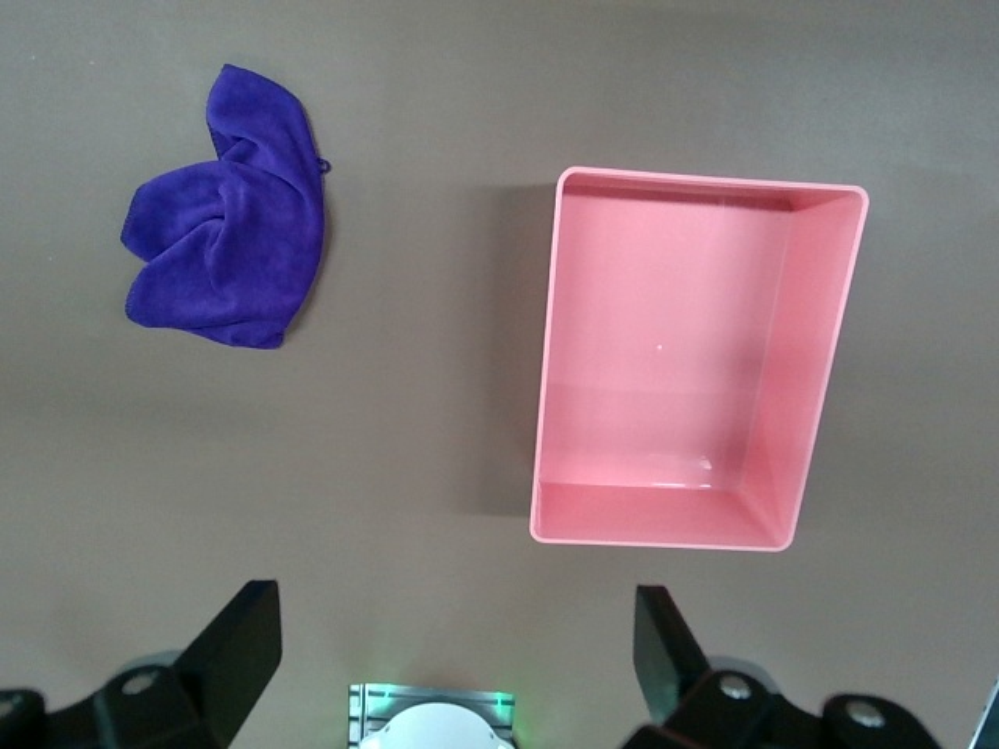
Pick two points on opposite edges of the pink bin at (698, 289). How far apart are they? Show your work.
Physical size ≈ 24.8 cm
Opposite edges: (545, 352), (828, 374)
Size in the image = √((828 − 545)² + (374 − 352)²) = 284 px
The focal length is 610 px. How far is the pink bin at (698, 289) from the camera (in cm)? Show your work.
Depth = focal length × physical size / size in the image = 610 × 24.8 / 284 = 53.3 cm
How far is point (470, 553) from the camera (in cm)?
65.9
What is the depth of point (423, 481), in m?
0.633
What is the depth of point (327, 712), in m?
0.722
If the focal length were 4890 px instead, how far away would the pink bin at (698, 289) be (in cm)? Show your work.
Depth = focal length × physical size / size in the image = 4890 × 24.8 / 284 = 427.0 cm
